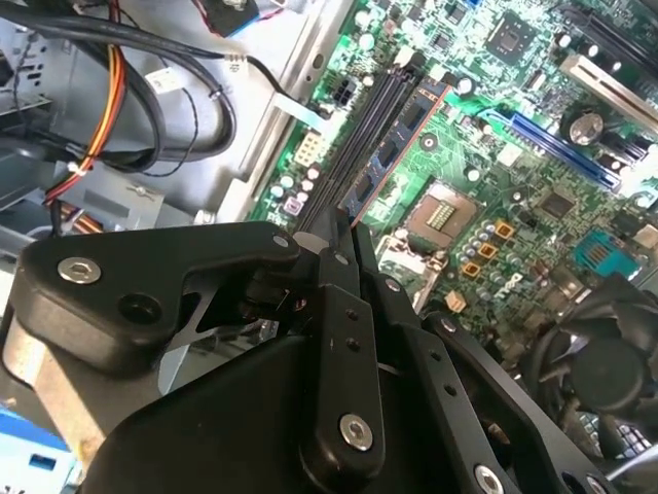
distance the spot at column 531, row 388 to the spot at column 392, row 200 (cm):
15.7
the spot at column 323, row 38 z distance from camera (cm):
24.5
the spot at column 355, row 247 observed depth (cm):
14.3
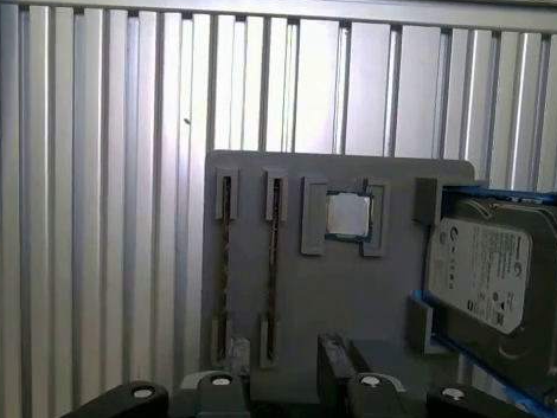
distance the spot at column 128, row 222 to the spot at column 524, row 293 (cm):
26.7
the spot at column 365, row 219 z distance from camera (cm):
35.2
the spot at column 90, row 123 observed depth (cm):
34.5
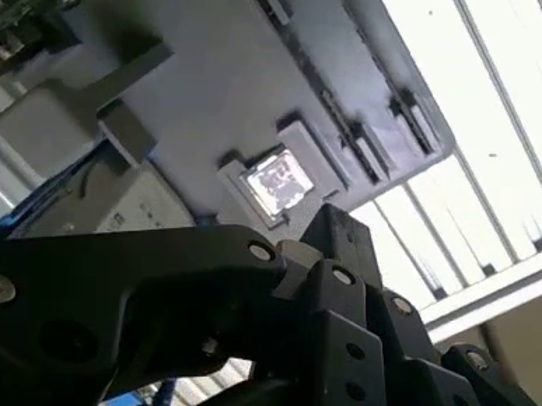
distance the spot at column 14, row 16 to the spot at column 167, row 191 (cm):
13.0
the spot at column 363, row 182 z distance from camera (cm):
35.5
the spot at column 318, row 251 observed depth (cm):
13.6
